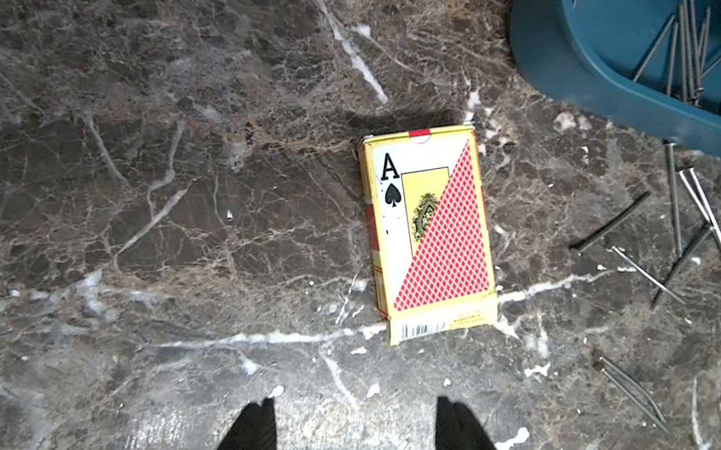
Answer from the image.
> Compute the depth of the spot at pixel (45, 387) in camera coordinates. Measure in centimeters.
20.4 cm
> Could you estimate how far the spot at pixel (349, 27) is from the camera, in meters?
0.232 m
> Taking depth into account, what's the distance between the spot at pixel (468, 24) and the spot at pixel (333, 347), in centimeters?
20.0 cm
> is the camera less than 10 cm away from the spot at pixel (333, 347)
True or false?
false
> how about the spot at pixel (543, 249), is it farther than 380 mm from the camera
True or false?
false
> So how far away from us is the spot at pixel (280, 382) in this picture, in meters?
0.230 m
